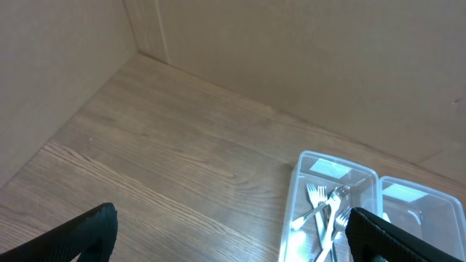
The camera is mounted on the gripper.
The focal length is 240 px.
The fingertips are 19 in off the table.
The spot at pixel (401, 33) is 14 in above the table.
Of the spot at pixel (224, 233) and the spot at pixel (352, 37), the spot at pixel (224, 233) is lower.
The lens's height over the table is 23 in.
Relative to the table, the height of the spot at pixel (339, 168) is 3 in.
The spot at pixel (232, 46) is 7 in above the table.
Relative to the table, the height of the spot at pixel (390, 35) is 13 in.
